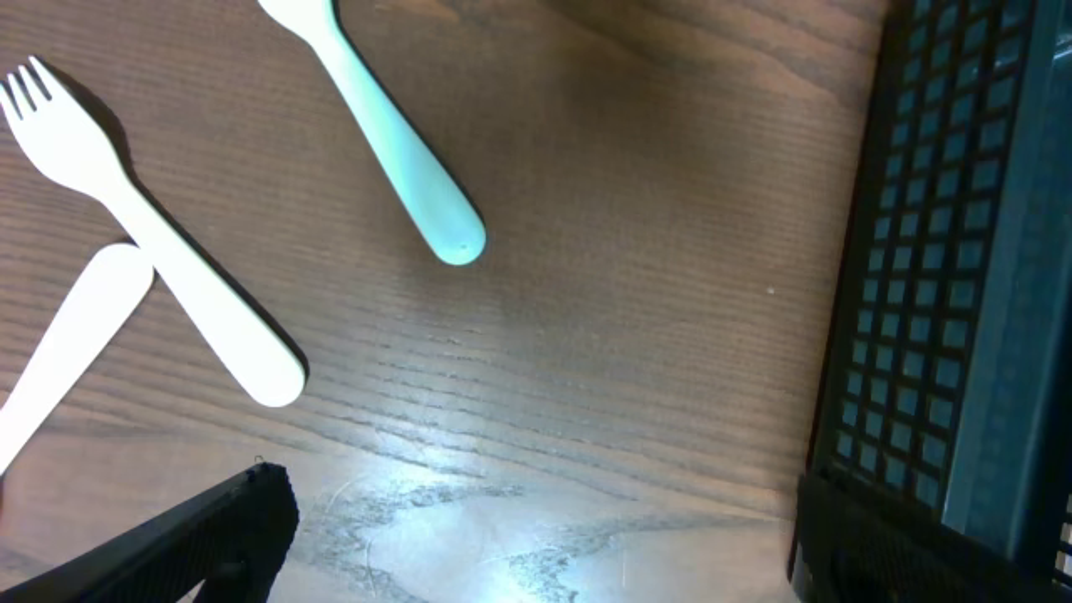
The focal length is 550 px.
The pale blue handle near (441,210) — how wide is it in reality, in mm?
18 mm

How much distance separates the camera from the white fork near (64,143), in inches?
7.9 in

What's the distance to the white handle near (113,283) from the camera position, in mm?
207 mm

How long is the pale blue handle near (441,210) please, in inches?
4.0 in

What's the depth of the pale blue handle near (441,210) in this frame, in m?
0.214 m

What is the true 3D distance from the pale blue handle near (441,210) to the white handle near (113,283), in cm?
12.9 cm

